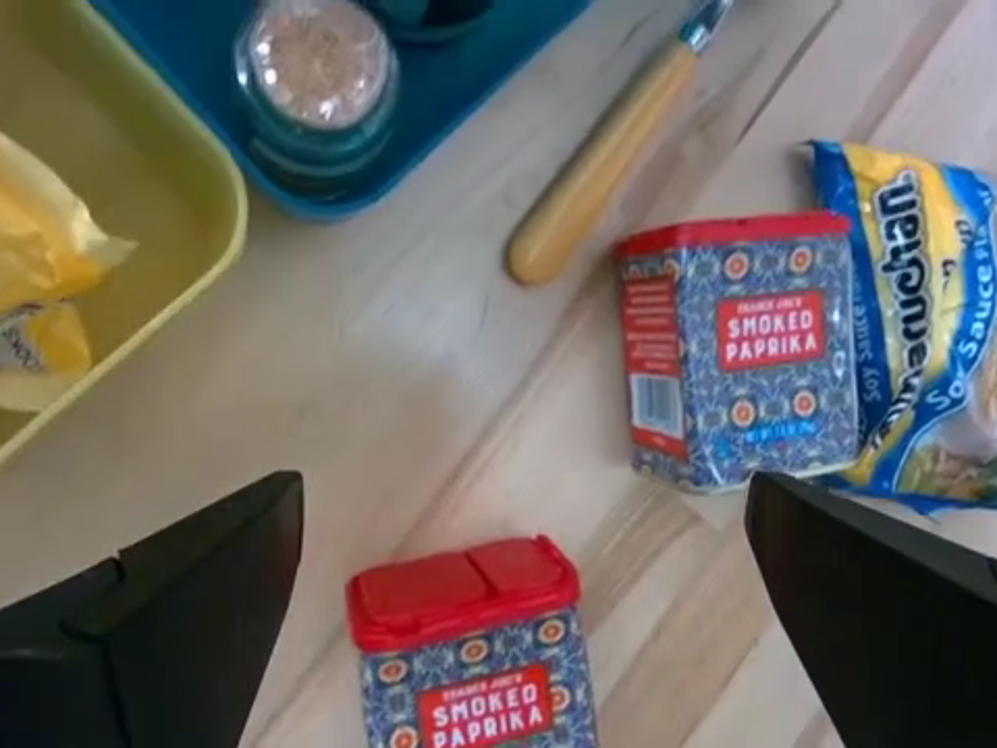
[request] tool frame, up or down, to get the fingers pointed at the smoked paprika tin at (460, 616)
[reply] Down.
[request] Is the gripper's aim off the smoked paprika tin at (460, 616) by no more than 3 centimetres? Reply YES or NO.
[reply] NO.
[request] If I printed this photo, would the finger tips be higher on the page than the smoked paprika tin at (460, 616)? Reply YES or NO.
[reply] YES.
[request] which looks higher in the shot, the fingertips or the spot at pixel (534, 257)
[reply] The spot at pixel (534, 257).
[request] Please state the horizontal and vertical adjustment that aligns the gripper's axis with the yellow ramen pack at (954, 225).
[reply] 15.5 centimetres right and 2.8 centimetres up.
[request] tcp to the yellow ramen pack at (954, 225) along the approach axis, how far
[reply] 13.5 centimetres.
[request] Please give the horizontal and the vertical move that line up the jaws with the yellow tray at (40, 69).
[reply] 12.9 centimetres left and 7.4 centimetres up.
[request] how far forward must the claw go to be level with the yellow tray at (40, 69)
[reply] 10.6 centimetres.
